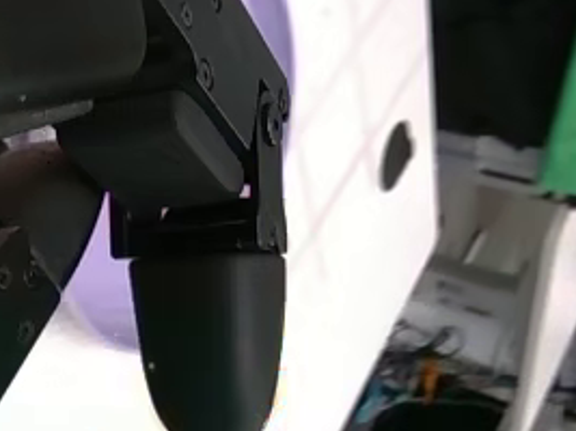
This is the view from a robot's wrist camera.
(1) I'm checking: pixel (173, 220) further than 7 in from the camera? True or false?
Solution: False.
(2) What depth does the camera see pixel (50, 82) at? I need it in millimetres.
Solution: 74 mm.
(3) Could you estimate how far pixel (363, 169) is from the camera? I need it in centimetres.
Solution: 69.4 cm.
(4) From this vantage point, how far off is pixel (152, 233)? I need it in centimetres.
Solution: 13.4 cm.
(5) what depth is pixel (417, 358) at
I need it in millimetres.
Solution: 2536 mm.
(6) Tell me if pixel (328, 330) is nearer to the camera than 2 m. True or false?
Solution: True.
